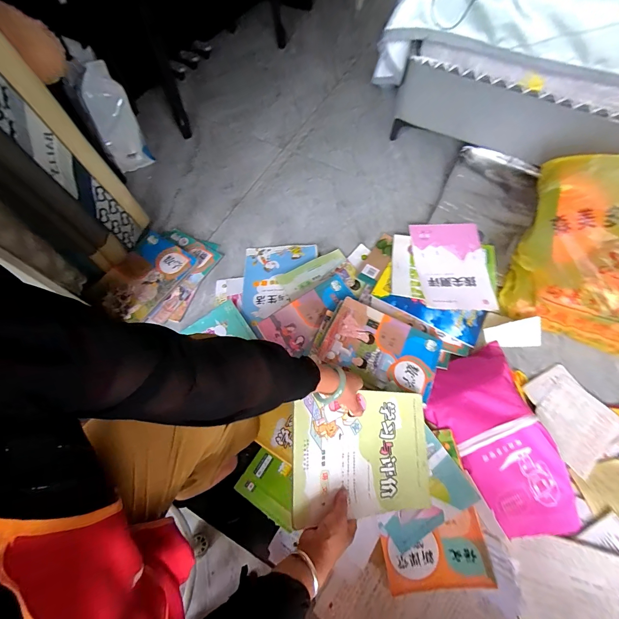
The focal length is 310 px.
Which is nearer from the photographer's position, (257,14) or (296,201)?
(296,201)

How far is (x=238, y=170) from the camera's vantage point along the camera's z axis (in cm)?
110.6

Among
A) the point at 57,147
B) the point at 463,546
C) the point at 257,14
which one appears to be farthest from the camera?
the point at 257,14

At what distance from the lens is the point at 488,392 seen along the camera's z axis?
662mm

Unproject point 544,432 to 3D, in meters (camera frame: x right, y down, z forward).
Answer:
(0.471, 0.247, 0.626)

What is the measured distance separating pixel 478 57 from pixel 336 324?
0.772 m

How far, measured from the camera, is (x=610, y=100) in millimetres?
746

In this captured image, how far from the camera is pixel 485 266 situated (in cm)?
86.7

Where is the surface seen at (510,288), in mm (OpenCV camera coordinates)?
(531, -57, 826)

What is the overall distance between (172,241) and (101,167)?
0.252 m

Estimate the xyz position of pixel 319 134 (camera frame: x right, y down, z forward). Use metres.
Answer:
(0.037, -0.640, 1.139)

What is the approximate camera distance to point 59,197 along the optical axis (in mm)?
667

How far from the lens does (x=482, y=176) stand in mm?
1020

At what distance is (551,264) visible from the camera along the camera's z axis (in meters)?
0.754

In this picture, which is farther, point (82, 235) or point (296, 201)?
point (296, 201)

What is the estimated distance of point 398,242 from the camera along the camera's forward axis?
0.903 metres

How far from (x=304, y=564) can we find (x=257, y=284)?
61.7cm

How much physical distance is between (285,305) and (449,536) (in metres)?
0.578

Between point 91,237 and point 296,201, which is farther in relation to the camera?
point 296,201

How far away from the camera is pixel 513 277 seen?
0.842 meters

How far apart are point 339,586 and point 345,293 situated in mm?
603

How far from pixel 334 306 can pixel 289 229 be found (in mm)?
294

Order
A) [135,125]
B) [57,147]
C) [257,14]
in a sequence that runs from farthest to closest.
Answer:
1. [257,14]
2. [135,125]
3. [57,147]
